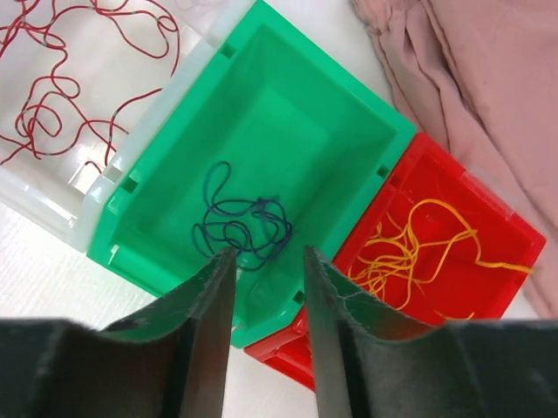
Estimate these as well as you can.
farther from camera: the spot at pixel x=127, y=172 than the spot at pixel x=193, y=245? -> No.
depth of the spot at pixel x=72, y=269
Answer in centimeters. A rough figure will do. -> 26
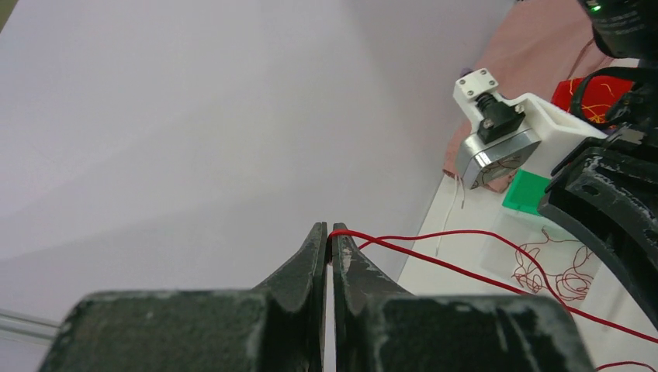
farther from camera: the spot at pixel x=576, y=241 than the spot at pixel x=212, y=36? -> No.
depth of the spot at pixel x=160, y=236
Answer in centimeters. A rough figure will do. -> 68
